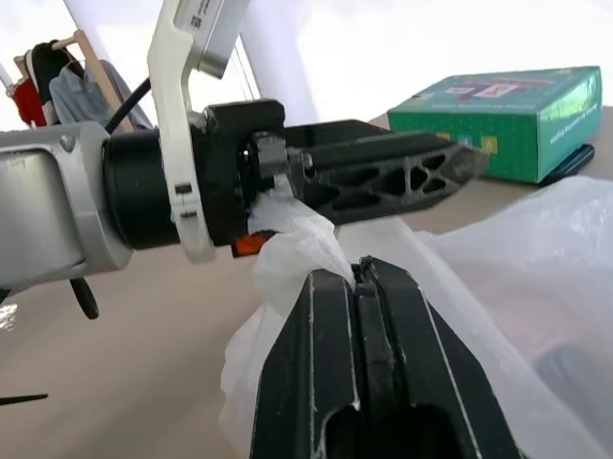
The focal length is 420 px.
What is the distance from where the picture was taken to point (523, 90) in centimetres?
43.6

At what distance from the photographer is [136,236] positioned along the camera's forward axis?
0.157 m

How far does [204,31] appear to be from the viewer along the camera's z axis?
0.467 ft

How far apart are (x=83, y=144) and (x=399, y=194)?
0.356ft

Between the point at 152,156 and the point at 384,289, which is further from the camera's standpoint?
the point at 152,156

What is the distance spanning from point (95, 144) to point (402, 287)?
4.89 inches

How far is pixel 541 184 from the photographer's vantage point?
1.342ft

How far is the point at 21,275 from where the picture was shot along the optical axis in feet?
0.468

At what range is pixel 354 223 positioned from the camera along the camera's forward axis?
0.507 ft

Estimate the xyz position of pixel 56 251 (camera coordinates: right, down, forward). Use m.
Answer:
(-0.085, 0.008, 0.144)

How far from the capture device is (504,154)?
16.58 inches

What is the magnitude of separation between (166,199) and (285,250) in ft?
0.231

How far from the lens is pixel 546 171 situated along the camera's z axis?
1.318 ft

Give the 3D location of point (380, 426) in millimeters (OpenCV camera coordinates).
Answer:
(10, 28, 58)

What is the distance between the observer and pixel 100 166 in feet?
0.493

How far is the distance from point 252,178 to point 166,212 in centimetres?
3.4

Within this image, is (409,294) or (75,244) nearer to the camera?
(409,294)

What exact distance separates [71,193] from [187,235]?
0.040 m

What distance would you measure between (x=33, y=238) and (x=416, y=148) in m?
0.132

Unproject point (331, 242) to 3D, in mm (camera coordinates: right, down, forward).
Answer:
(6, 3, 96)

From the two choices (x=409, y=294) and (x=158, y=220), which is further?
(x=158, y=220)
